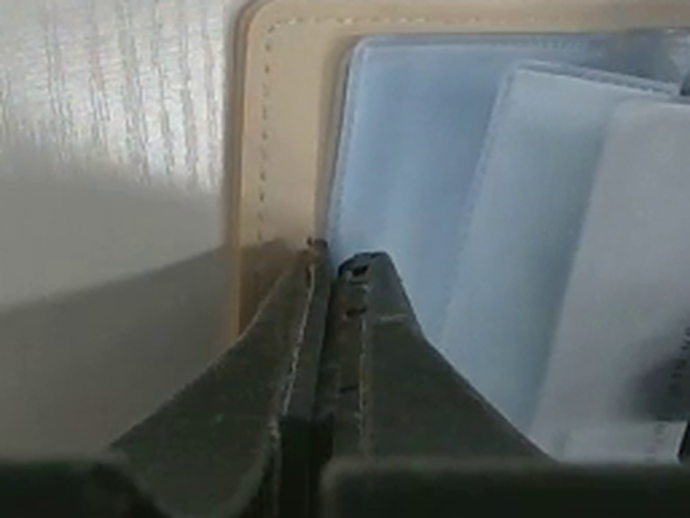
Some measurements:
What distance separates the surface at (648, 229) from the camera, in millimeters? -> About 150 mm
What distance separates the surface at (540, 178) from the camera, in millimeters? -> About 154 mm
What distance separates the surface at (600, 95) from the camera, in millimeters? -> About 148 mm
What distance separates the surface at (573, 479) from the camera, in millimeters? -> About 33 mm
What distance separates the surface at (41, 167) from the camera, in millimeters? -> About 127 mm
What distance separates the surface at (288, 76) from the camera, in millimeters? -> About 142 mm
